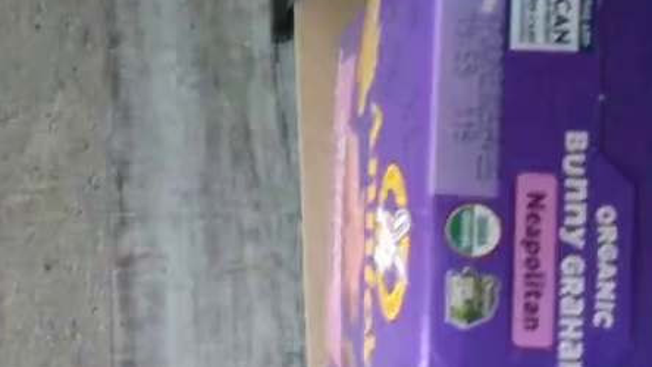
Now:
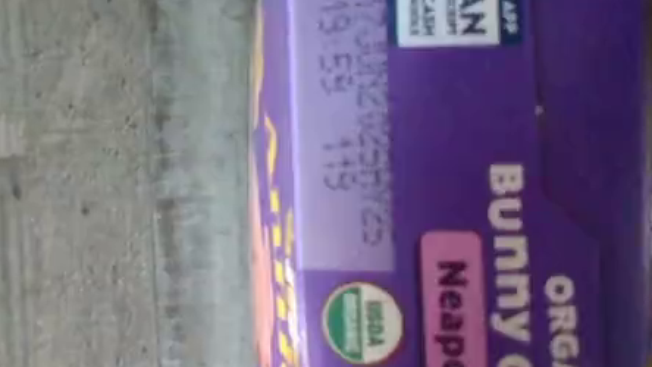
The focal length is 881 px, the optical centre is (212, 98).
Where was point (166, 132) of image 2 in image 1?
[125, 193]
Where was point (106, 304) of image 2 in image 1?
[65, 359]
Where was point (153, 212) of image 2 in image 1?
[112, 268]
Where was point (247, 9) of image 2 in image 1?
[203, 77]
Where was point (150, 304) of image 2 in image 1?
[107, 358]
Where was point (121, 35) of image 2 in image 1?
[85, 102]
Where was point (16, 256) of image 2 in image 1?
out of view
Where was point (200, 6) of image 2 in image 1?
[159, 75]
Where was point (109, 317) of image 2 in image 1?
out of view
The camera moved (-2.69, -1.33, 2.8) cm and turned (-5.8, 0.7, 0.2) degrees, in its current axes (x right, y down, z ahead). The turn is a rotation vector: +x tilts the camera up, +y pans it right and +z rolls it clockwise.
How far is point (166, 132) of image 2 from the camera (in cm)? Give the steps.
In image 1: (125, 193)
Lens distortion: small
With the camera's turn undone = (125, 193) rotated by (5.8, -0.7, -0.2) degrees = (115, 104)
Shift in x = 115 - 166 = -51 px
Pixels from centre = 115 - 212 = -97 px
Depth = (focal length * move right - pixels from centre * move ahead) / shift = (881 * (-2.69) - (-97) * 2.8) / (-51) = (-2369.89 - (-271.6)) / (-51) = -2098.29 / (-51) = 41.1 cm
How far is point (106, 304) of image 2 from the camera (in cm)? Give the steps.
In image 1: (65, 359)
Lens distortion: small
With the camera's turn undone = (65, 359) rotated by (5.8, -0.7, -0.2) degrees = (58, 265)
Shift in x = 58 - 106 = -48 px
Pixels from centre = 58 - 212 = -154 px
Depth = (focal length * move right - pixels from centre * move ahead) / shift = (881 * (-2.69) - (-154) * 2.8) / (-48) = (-2369.89 - (-431.2)) / (-48) = -1938.69 / (-48) = 40.4 cm
